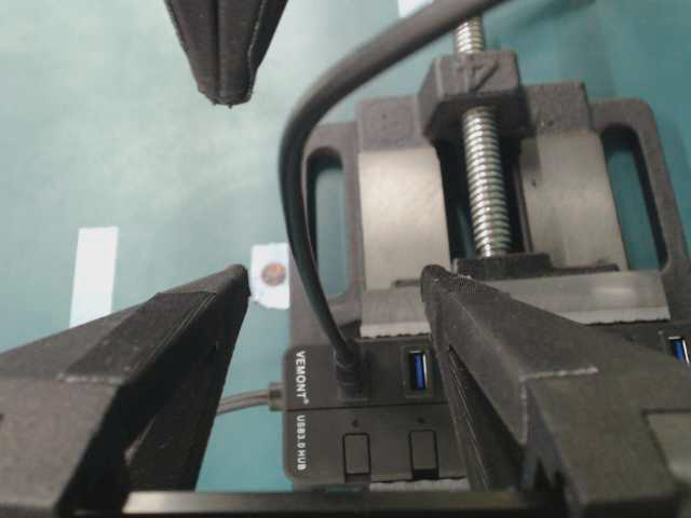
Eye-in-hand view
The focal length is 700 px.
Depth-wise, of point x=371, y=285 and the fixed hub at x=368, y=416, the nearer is the fixed hub at x=368, y=416.
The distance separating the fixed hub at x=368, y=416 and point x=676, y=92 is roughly 8.6 inches.
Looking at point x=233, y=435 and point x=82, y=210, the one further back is point x=82, y=210.
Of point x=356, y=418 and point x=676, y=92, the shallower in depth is point x=356, y=418.
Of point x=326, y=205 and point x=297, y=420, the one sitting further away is point x=326, y=205.
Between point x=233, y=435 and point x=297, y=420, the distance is 2.6 inches.
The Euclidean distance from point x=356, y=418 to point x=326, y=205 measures 4.7 inches.
